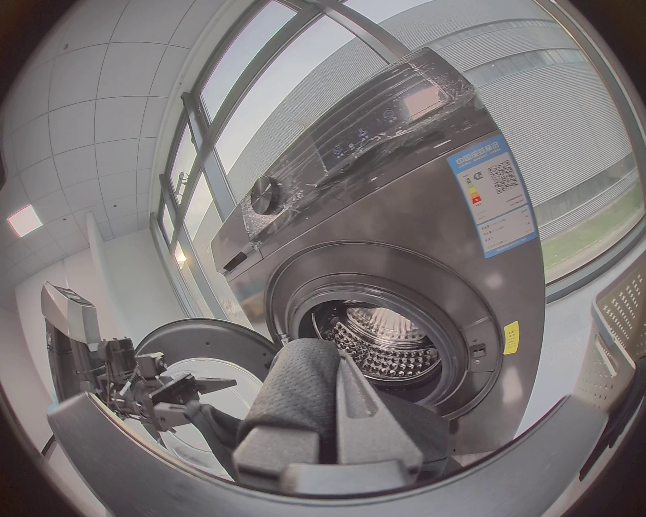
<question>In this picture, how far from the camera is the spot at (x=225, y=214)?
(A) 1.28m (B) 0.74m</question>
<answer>A</answer>
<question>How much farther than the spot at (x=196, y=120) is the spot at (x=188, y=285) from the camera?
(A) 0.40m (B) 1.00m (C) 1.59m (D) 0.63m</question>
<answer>C</answer>
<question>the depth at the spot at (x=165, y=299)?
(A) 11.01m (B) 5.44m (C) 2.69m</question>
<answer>C</answer>
